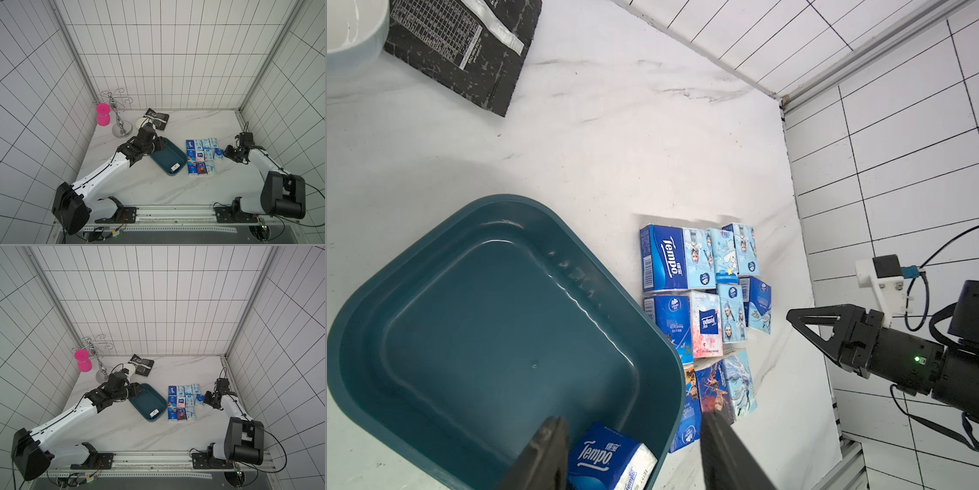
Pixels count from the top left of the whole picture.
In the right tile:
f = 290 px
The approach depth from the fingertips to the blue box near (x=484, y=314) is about 13.8 cm.
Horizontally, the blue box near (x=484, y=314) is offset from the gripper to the left.
